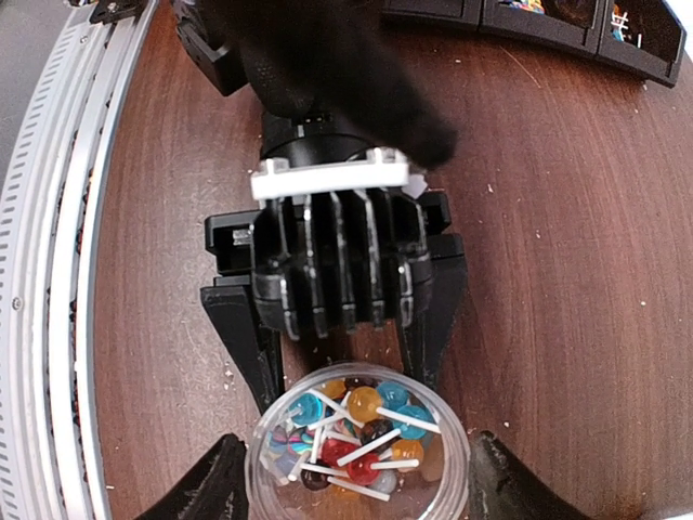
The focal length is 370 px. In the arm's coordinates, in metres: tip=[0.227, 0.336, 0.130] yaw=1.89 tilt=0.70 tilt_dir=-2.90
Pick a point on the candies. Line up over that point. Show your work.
Candies: at (357, 428)
Going straight down, the gripper lands at: (351, 426)
Offset right in the image: about 0.003 m
Offset up in the image: about -0.001 m
Image right, in the arm's axes = (cos(yaw), sin(yaw)) = (cos(1.89), sin(1.89)) = (-0.314, 0.949)
Image up, in the arm's axes = (-sin(yaw), cos(yaw)) = (-0.949, -0.314)
Move = offset right * image right + offset up * image up = 0.003 * (-0.314, 0.949) + (-0.001) * (-0.949, -0.314) = (0.000, 0.003) m
Goal = tip + move = (0.227, 0.336) + (0.000, 0.003) = (0.227, 0.339) m
Distance to move = sqrt(0.000^2 + 0.003^2) = 0.003 m
Lined up to begin with (within 0.02 m)? 0.003 < 0.02, so yes
